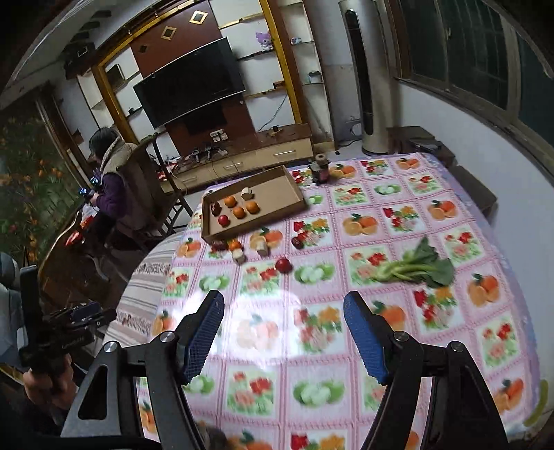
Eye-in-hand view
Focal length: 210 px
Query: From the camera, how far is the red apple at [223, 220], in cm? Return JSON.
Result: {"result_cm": 60.5}
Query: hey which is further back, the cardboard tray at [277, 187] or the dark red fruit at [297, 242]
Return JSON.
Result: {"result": "cardboard tray"}
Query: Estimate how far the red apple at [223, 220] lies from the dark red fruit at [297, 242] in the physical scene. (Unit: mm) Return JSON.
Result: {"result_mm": 240}
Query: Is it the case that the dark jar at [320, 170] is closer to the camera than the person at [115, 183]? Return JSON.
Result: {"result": true}
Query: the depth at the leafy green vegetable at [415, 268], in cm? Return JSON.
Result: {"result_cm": 36.7}
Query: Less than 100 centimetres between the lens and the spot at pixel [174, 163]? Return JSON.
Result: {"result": false}
